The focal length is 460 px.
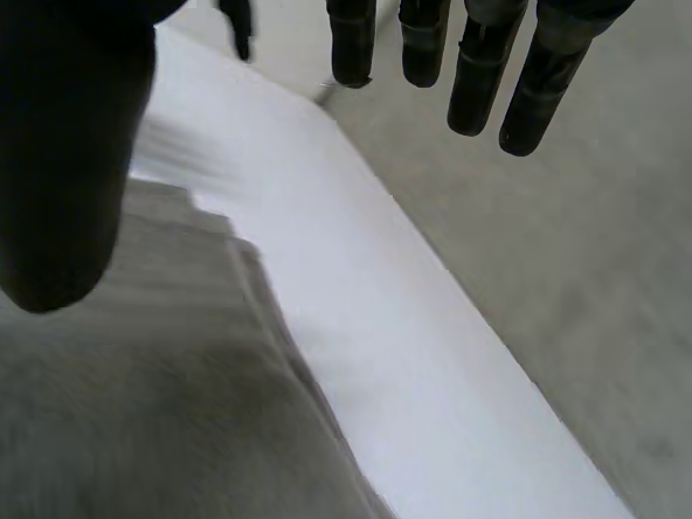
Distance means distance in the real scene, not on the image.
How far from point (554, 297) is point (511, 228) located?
11.8 cm

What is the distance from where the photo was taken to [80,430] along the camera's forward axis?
18.0 cm

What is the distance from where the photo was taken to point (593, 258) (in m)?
0.626

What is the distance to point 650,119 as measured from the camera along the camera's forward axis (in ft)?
1.886

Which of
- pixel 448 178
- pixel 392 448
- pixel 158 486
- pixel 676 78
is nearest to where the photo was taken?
pixel 158 486

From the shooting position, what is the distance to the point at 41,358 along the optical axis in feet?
0.620

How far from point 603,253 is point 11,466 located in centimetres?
65.3

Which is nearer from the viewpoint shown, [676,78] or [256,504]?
[256,504]

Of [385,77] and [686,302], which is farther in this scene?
[385,77]

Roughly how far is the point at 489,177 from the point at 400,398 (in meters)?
0.485

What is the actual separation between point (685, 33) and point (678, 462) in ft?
1.682

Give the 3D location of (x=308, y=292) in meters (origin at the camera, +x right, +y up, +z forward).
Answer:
(-0.029, -0.025, 0.354)

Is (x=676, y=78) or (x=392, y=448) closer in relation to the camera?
(x=392, y=448)

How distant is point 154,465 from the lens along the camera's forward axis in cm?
18.9

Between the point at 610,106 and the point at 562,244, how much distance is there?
19.1 centimetres

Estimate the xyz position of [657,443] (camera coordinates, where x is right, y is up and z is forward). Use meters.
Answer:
(0.385, -0.228, 0.582)

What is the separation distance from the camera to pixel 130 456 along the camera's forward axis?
185 mm

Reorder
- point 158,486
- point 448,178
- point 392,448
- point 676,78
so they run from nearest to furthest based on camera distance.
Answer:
1. point 158,486
2. point 392,448
3. point 676,78
4. point 448,178

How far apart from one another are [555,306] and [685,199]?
20.6 cm

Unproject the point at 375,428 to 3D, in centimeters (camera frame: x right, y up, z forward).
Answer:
(1.9, -10.8, 29.8)

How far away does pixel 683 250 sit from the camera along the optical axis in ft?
1.827

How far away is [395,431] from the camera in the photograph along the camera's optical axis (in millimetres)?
309

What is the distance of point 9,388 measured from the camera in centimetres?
17.5
